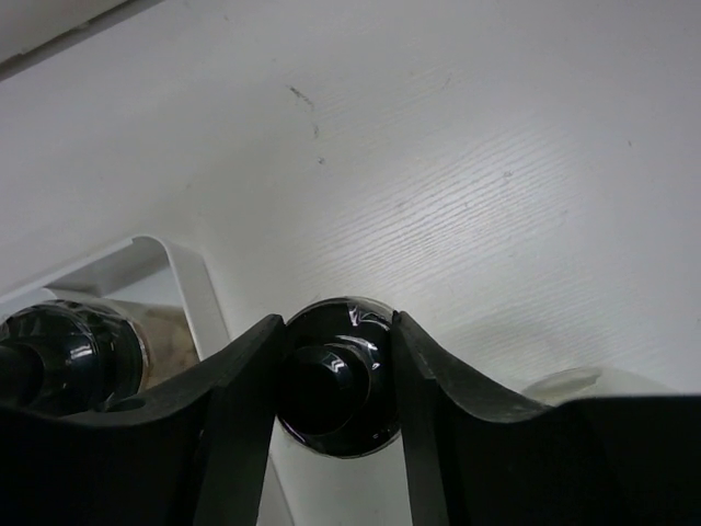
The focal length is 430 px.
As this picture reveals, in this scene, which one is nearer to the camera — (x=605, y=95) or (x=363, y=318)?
(x=363, y=318)

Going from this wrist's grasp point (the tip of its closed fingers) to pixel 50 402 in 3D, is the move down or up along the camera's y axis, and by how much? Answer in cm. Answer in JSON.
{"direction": "down", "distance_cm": 3.1}

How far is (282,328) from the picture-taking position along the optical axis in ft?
0.440

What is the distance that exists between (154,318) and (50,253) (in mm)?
149

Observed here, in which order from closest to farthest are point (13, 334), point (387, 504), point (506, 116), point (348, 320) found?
1. point (348, 320)
2. point (13, 334)
3. point (387, 504)
4. point (506, 116)

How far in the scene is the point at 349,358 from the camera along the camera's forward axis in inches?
4.99

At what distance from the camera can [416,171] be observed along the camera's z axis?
0.274 meters

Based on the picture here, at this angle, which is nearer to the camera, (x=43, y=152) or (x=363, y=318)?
(x=363, y=318)

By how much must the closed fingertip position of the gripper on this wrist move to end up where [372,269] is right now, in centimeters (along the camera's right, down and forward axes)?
(1.8, -1.7, 11.9)

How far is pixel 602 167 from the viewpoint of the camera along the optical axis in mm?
257

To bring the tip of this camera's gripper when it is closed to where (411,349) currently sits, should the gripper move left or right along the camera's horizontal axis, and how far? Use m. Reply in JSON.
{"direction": "right", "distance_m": 0.020}

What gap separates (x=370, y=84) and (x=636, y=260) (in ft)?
0.642

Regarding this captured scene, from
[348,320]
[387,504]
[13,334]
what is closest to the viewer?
[348,320]

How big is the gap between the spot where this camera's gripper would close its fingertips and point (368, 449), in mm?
42

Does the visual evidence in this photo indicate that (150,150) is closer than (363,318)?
No

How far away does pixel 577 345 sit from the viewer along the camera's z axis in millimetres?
244

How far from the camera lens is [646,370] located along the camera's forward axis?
0.777ft

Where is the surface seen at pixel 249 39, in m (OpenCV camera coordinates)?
(-0.074, -0.161, 0.307)

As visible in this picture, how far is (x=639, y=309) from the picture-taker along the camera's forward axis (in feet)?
0.795

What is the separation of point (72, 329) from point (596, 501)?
186 millimetres

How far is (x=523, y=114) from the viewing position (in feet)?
0.883

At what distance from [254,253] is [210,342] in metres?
0.064

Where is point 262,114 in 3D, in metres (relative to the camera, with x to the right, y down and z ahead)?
(-0.062, -0.104, 0.295)

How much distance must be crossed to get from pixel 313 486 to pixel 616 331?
19.5 cm

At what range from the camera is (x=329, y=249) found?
27.4 centimetres

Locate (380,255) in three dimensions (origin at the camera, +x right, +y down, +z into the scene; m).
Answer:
(0.017, -0.006, 0.269)

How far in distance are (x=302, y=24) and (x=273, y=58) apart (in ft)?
0.105
